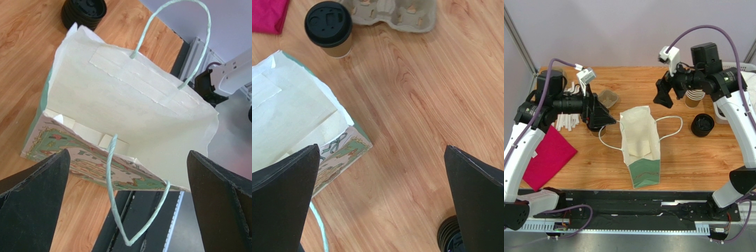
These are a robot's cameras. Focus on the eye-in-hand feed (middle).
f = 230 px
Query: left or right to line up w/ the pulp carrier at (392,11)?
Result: right
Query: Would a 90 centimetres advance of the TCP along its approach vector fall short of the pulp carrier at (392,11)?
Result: no
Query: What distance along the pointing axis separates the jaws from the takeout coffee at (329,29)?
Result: 30.6 centimetres
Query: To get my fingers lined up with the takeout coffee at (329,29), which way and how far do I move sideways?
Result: left 9.4 centimetres
